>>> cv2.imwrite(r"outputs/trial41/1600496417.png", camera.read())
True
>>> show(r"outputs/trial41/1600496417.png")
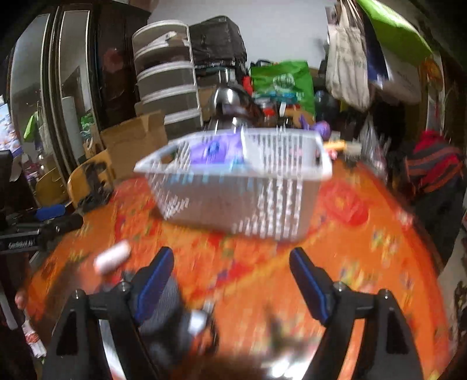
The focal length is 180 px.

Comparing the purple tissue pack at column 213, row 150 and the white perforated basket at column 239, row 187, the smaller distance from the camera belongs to the white perforated basket.
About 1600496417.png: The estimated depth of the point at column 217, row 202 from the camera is 24.9 cm.
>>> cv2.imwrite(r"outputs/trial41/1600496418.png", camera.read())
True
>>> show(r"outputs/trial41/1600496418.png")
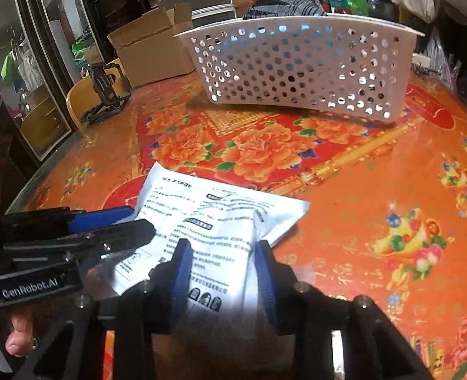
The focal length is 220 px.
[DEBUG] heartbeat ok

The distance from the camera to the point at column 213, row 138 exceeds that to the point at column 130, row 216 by 8.4 cm.
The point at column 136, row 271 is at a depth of 12.6 cm.
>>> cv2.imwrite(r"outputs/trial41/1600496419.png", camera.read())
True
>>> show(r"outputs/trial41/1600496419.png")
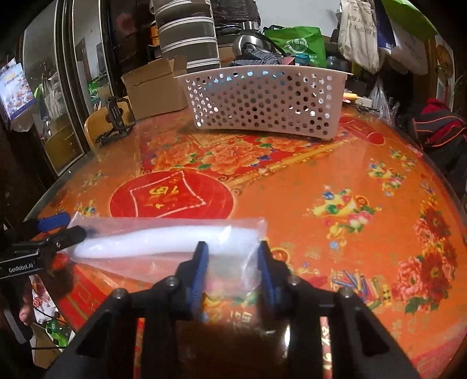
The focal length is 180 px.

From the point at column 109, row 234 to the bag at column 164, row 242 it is 7.8 cm.
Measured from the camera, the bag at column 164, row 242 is 13.7 cm away.
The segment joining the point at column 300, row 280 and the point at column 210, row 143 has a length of 26.9 cm.
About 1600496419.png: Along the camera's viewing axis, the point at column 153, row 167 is 26.0 cm out.
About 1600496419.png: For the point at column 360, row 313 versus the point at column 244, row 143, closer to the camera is the point at column 360, row 313.
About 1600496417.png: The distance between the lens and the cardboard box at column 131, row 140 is 48.9 cm.
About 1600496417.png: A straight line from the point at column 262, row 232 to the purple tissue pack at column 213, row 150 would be 17.0 cm long.
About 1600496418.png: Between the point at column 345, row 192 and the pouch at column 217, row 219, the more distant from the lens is the point at column 345, row 192.
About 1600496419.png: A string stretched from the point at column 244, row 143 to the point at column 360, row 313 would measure 26.8 cm.
